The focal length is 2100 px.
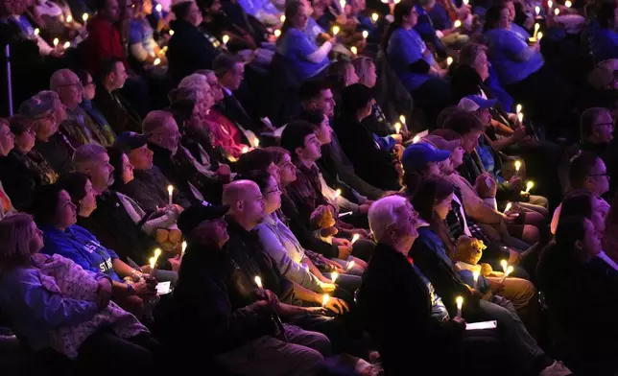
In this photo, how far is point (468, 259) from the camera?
35.9ft

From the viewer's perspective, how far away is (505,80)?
18.3 m

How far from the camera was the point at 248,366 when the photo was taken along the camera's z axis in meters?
8.70

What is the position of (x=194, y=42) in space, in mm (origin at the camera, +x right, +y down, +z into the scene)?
(-952, -1206, 17420)

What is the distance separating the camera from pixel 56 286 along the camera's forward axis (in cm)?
871

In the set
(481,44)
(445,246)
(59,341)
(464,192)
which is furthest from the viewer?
(481,44)

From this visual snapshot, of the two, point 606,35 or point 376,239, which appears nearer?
point 376,239

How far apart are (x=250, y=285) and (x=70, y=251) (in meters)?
0.90

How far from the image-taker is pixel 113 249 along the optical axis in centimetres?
1116

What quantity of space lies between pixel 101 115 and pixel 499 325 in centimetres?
536

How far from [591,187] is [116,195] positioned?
2.73m

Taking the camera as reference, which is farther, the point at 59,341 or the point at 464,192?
the point at 464,192

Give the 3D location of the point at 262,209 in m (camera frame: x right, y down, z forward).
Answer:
(-0.22, 0.10, 9.95)

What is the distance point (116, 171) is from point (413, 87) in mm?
6059

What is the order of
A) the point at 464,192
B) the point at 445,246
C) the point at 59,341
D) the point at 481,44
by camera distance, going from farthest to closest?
the point at 481,44 > the point at 464,192 > the point at 445,246 > the point at 59,341

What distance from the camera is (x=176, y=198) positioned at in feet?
42.1

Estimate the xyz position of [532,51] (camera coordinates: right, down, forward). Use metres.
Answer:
(1.95, -1.19, 18.32)

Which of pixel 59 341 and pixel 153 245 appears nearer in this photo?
pixel 59 341

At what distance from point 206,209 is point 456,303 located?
1467mm

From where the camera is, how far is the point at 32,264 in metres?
8.83

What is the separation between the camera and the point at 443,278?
31.6ft

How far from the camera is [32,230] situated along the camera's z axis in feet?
28.7

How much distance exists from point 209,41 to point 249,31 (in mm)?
2249
